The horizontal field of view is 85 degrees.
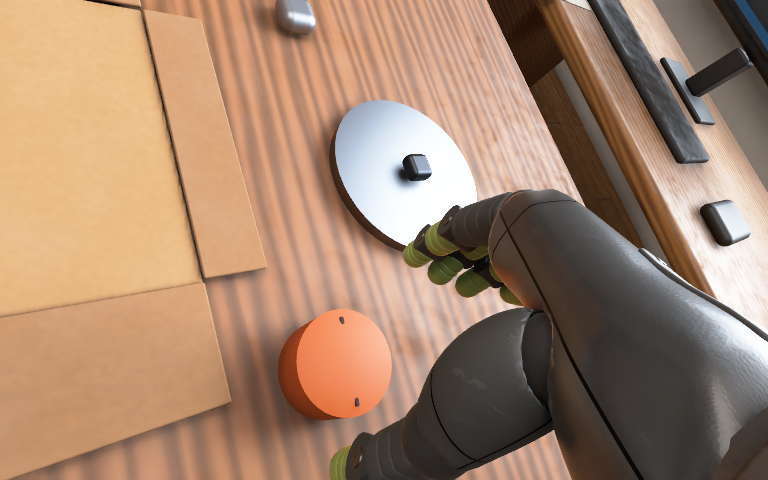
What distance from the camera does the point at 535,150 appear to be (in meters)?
0.550

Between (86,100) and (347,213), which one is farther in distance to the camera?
(347,213)

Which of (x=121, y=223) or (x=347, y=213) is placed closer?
(x=121, y=223)

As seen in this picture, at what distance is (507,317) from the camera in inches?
3.91

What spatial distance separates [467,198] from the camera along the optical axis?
42.0 cm

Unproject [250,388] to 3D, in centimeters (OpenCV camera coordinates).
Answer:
(-8.3, 9.2, 26.0)

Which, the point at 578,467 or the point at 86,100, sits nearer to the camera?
the point at 578,467

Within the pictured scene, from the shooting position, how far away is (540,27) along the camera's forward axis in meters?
1.494

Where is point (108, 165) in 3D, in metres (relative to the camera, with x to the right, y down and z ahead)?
(-0.172, -0.047, 0.261)

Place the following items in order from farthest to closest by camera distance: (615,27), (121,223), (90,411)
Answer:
1. (615,27)
2. (121,223)
3. (90,411)

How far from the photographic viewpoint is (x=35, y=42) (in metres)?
0.267

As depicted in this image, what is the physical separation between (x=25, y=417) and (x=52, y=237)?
9.3 cm

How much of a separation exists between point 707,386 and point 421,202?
326 mm

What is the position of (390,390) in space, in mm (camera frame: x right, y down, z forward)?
(5, 111, 309)

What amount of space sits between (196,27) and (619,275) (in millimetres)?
361

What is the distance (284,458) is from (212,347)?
0.265 ft

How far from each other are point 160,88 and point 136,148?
0.174 ft

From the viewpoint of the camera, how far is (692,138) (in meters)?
0.929

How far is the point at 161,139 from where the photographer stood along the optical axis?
0.937 feet

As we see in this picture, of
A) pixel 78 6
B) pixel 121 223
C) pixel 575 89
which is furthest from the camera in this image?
pixel 575 89

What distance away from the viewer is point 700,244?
2.526 ft

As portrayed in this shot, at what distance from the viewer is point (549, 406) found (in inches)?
3.42

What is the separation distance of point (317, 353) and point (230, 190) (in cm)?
13.1
